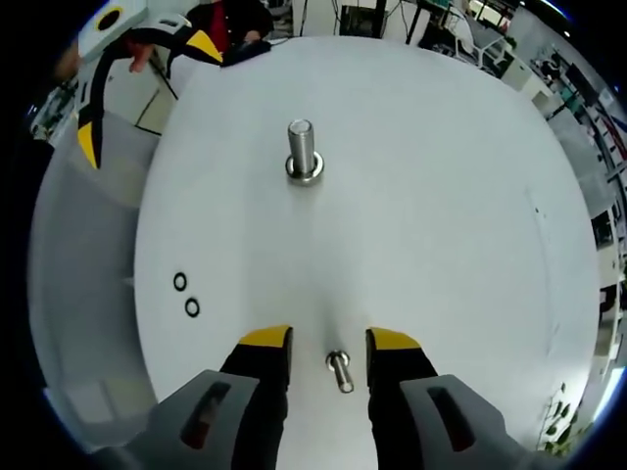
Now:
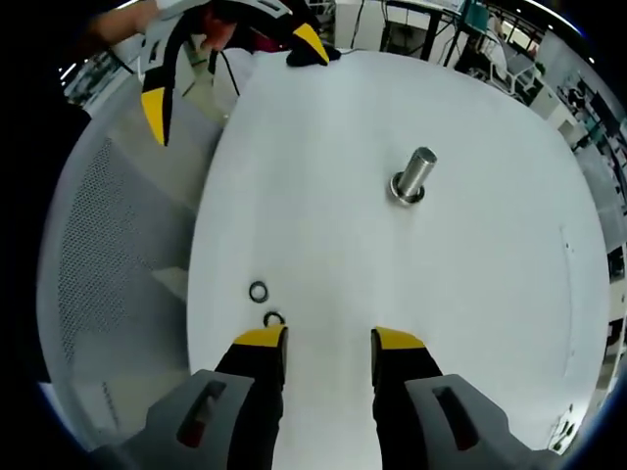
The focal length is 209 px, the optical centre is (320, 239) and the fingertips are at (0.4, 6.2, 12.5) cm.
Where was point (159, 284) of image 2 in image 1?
[117, 285]
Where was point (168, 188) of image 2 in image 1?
[121, 196]
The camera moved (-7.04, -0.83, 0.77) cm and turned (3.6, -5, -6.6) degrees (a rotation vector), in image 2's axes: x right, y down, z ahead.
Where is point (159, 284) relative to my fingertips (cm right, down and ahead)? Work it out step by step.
Same point in image 1: (117, 285)
Lens distortion: too large to triangulate
Depth ~ 15.9 cm
Right of the camera ~ -16.1 cm
Down from the camera ~ 4.5 cm
From the fingertips = (right, down, depth) - fingertips = (-16.1, 4.5, 15.9) - (0.4, 6.2, 12.5) = (-16.5, -1.7, 3.4) cm
Would the fingertips close on that exact spot? no
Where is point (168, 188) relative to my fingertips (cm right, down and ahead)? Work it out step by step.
Same point in image 1: (121, 196)
Lens distortion: too large to triangulate
Depth ~ 17.7 cm
Right of the camera ~ -16.4 cm
Down from the camera ~ -5.5 cm
From the fingertips = (right, down, depth) - fingertips = (-16.4, -5.5, 17.7) - (0.4, 6.2, 12.5) = (-16.8, -11.7, 5.2) cm
Would the fingertips close on that exact spot? no
